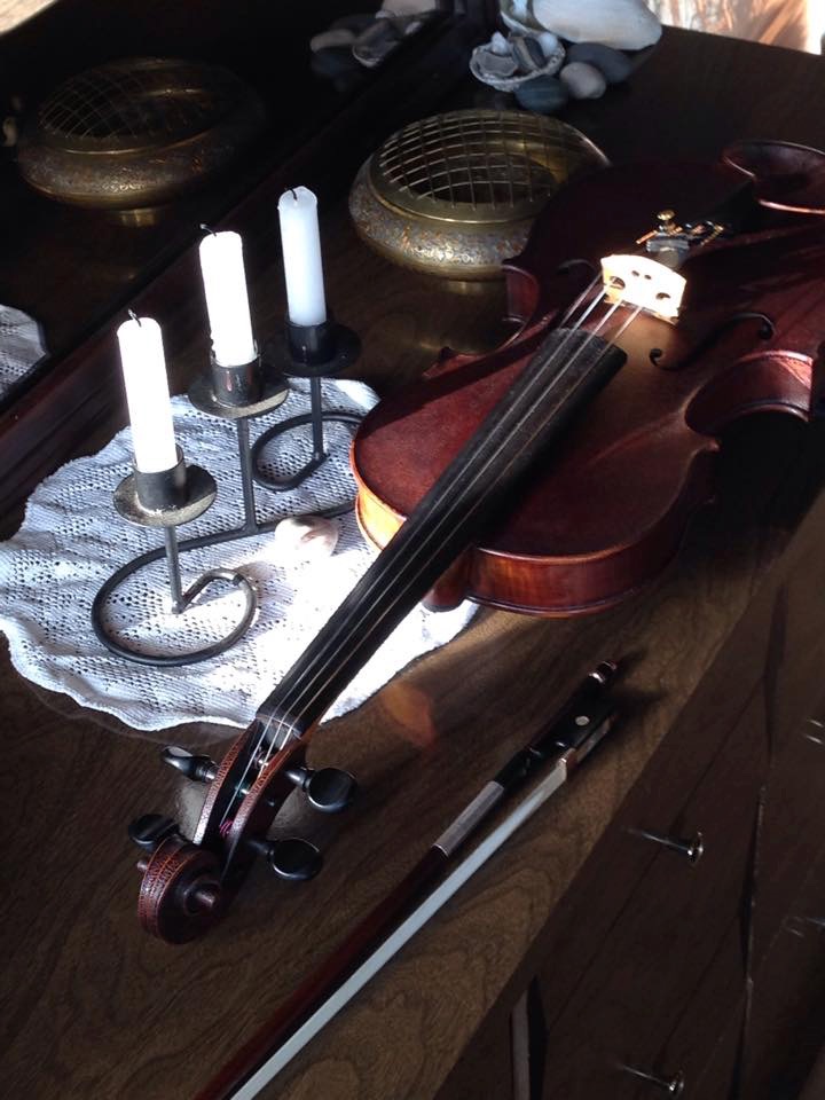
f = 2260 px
Input: What distance separates the spot at x=426, y=308 from the black iron candle holder at x=198, y=487? Tell me briefly.
Output: I get 0.307 m.
Input: What is the depth value of the spot at x=426, y=308? Tell me briefly.
Output: The spot at x=426, y=308 sits about 1.284 m away.
Input: Which of the spot at x=551, y=4 and the engraved brass bowl at x=464, y=188 is the camera farther from? Tell me briefly.
Output: It's the spot at x=551, y=4.
Input: So which is further, the violin bridge at x=643, y=284 or the white candle at x=147, y=394? Tell me briefly.
Output: Looks like the violin bridge.
Input: What depth would a depth sensor at the camera report for the spot at x=665, y=417? Tell me briefly.
Output: The depth is 1.098 m.
Input: Give me the depth of the black iron candle holder at x=198, y=487. Tell me briefly.
Output: Its depth is about 1.017 m.
Input: Say the depth of the spot at x=182, y=356. Tell me briefly.
Output: That's 1.238 m.
